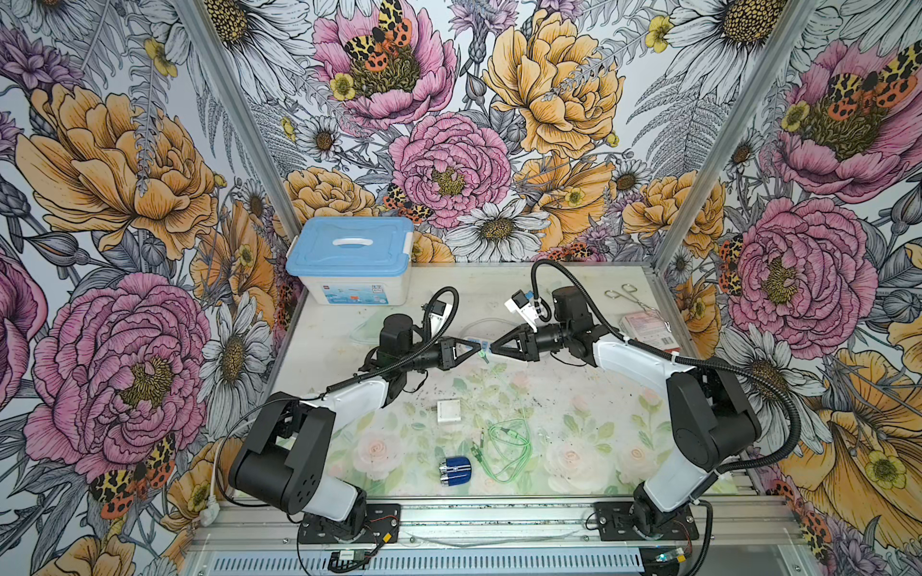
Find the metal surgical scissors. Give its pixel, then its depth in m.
(627, 289), 1.175 m
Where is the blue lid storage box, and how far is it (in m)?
(340, 273), 0.991 m
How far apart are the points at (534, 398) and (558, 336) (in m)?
0.25
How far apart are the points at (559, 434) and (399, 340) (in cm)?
46.7
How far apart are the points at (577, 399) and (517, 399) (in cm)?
15.4
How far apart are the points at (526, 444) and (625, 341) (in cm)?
38.0
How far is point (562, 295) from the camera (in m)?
0.74
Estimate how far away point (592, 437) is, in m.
0.87
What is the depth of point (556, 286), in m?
1.19
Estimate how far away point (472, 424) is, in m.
0.90
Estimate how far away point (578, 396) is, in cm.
94.4
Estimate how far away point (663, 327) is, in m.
1.02
